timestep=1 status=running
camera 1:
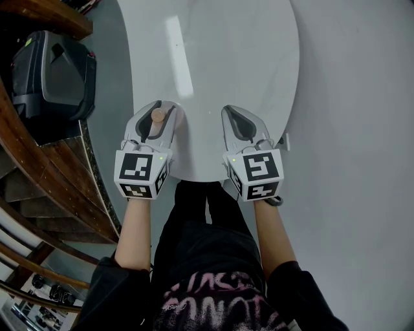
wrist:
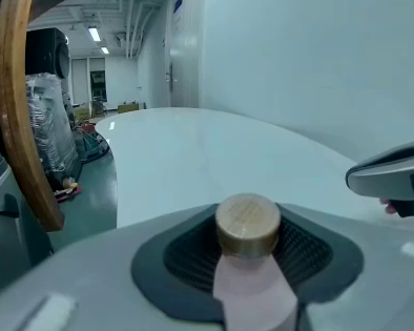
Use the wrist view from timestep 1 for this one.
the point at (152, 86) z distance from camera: 272.2 cm
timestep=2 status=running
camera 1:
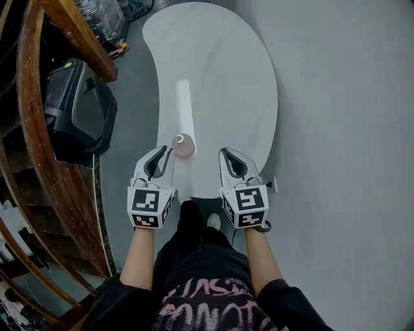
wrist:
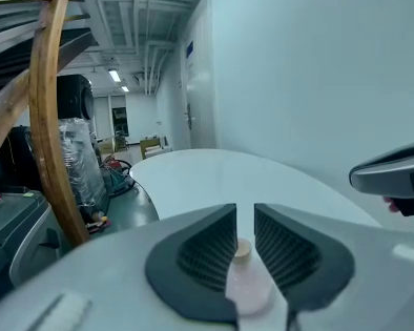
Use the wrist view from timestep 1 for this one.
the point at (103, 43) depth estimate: 312.6 cm
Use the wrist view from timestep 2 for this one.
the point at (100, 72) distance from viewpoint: 301.2 cm
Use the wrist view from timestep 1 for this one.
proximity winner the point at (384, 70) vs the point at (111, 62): The point at (384, 70)
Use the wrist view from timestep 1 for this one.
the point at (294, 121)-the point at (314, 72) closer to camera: The point at (314, 72)
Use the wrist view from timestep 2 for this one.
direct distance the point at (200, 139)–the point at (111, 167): 133.7 cm
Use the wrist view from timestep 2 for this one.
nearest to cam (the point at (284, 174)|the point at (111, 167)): The point at (284, 174)
